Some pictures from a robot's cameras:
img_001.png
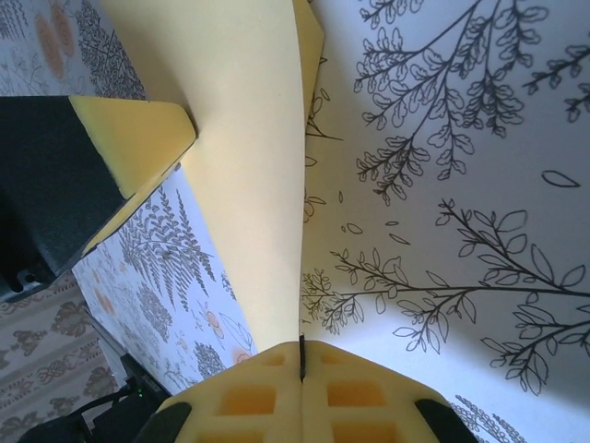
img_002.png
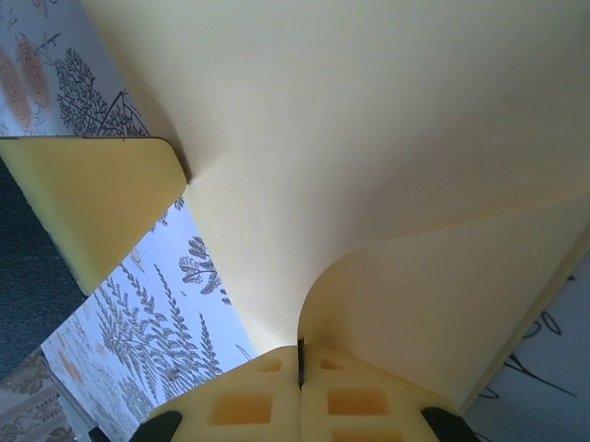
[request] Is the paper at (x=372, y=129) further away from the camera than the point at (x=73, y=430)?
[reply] No.
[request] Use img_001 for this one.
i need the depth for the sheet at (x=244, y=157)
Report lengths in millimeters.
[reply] Roughly 124 millimetres.
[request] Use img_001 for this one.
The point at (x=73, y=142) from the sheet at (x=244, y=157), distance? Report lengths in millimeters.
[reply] Roughly 53 millimetres.
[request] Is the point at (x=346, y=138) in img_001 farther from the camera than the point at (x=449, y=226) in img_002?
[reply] Yes.
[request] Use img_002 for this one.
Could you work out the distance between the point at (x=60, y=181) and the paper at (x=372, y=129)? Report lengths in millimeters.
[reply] Roughly 62 millimetres.
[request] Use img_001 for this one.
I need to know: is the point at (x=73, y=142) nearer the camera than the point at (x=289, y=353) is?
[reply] No.
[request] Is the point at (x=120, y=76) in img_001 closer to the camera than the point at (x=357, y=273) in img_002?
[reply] No.
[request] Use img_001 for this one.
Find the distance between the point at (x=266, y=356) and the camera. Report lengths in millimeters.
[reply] Roughly 81 millimetres.
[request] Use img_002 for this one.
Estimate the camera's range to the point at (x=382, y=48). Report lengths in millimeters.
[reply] Roughly 58 millimetres.
